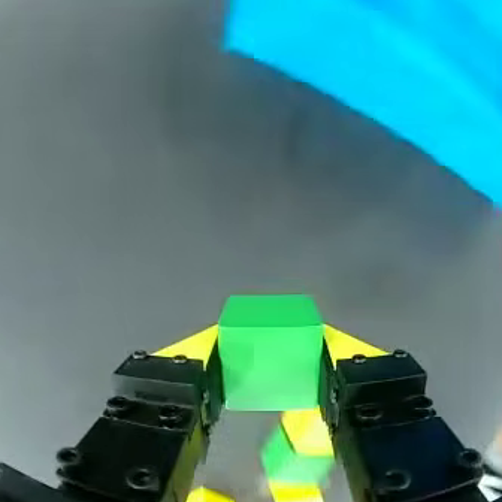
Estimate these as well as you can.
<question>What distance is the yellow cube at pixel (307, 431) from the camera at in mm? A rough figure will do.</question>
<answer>137 millimeters</answer>
